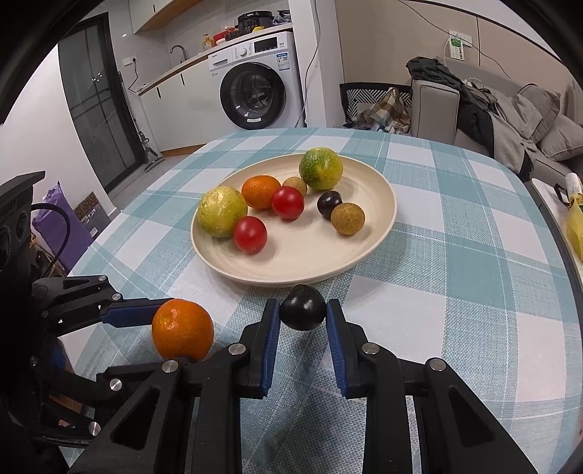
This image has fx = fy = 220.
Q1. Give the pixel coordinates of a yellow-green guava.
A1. (222, 212)

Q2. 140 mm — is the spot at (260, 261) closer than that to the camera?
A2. nope

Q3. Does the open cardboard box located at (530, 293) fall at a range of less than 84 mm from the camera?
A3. not visible

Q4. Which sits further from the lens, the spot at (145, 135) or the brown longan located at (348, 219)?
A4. the spot at (145, 135)

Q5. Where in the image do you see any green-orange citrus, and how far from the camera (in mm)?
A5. (321, 168), 224 mm

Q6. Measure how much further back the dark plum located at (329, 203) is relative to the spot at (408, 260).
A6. 33 mm

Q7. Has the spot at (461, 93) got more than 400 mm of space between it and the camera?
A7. yep

